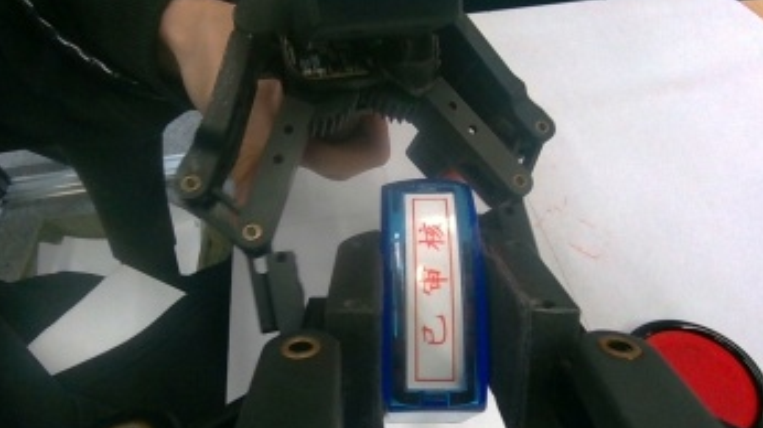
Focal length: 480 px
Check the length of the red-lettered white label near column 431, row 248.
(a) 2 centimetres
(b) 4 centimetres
(b)
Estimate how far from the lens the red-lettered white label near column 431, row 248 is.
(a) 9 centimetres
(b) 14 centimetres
(a)
